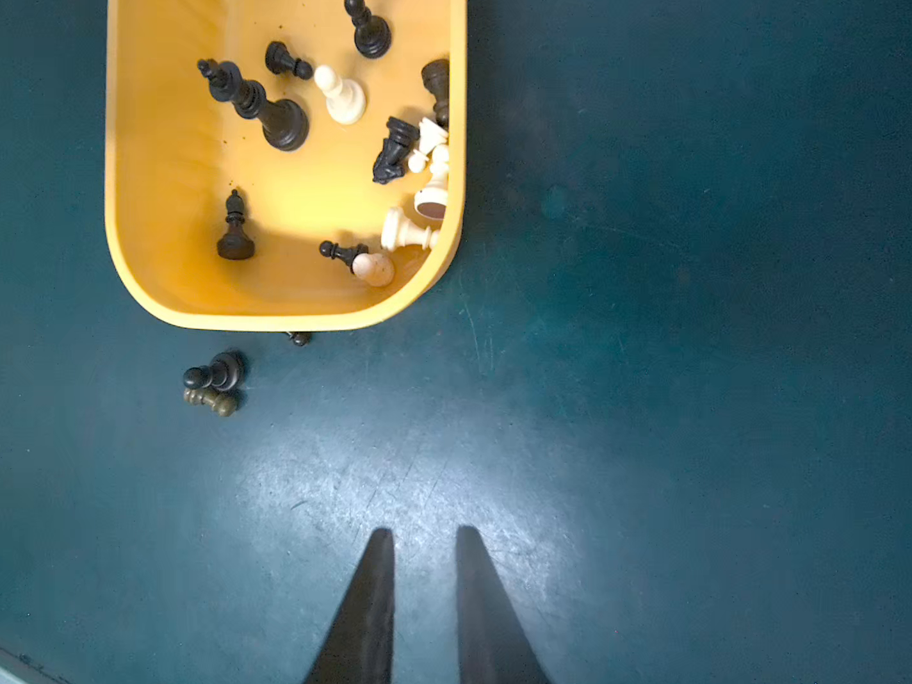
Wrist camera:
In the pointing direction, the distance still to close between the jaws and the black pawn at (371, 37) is 19.9 cm.
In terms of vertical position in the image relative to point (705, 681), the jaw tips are further up.
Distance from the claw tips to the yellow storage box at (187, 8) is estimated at 27.2 cm.
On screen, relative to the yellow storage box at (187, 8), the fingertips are lower.
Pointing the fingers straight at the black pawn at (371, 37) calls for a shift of 2.2 cm to the left and 10.8 cm up.
